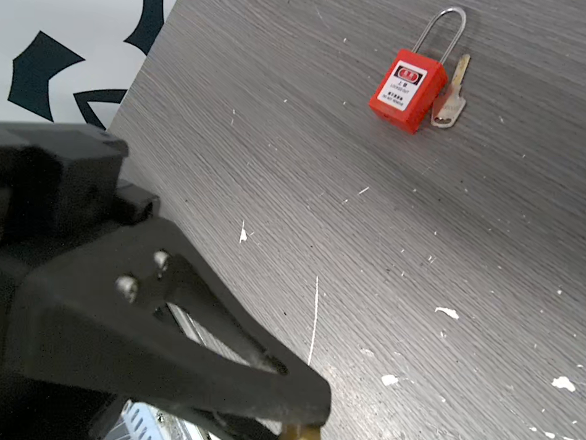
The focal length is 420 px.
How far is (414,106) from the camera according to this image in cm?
31.1

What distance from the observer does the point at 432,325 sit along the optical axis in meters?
0.277

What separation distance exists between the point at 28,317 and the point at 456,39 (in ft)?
1.054

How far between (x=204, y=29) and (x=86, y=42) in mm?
197

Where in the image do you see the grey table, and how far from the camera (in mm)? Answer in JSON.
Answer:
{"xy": [571, 222], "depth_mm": 248}

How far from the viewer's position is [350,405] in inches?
11.54

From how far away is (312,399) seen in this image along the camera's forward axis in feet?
0.370

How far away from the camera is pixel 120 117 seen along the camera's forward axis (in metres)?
0.599

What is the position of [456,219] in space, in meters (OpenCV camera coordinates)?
(0.114, 0.001, 0.288)

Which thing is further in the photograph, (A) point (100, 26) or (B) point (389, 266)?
(A) point (100, 26)

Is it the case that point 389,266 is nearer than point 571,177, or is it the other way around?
point 571,177

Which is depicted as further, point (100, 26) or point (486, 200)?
point (100, 26)

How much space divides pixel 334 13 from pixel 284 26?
59mm

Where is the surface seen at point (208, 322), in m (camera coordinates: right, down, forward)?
(-0.028, 0.032, 0.134)

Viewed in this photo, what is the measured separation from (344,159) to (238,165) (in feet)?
0.408

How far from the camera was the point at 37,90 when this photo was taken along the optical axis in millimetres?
608

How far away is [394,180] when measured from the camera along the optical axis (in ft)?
1.066

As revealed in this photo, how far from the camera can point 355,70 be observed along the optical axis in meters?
0.377
